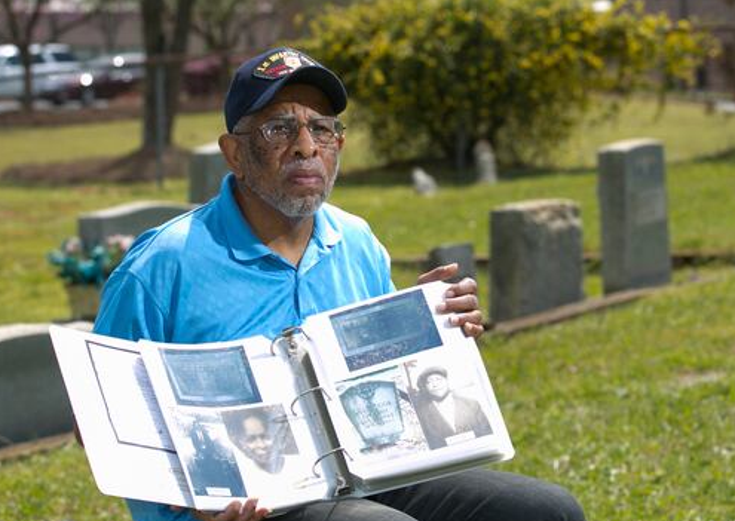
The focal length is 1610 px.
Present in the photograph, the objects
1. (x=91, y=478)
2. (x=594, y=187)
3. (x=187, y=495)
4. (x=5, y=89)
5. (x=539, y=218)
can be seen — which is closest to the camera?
(x=187, y=495)

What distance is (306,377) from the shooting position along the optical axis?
11.2 feet

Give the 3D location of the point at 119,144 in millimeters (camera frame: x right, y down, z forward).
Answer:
(-4744, -2216, 30743)

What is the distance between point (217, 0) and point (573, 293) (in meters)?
42.9

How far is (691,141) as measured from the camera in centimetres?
2522

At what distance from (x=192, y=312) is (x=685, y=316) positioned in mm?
6372

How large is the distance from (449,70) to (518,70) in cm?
86

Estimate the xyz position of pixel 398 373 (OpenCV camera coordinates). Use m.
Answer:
(0.07, 0.24, 3.44)

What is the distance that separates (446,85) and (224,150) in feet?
54.0

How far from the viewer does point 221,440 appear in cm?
329

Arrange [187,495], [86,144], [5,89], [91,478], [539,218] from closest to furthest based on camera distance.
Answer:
[187,495] < [91,478] < [539,218] < [86,144] < [5,89]

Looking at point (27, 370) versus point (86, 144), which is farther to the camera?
point (86, 144)

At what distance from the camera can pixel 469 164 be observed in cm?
2075

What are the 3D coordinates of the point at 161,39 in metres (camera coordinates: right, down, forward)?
(-3.19, -3.42, 24.82)

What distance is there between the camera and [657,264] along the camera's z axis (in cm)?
1125

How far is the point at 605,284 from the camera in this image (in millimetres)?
11084

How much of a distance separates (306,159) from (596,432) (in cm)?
347

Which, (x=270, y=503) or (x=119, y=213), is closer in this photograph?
(x=270, y=503)

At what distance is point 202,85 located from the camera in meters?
48.4

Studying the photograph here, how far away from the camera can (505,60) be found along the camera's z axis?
19962 mm

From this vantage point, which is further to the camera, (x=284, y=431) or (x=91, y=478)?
(x=91, y=478)

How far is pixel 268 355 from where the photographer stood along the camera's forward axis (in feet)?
11.2

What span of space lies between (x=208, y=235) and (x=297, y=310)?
27 cm
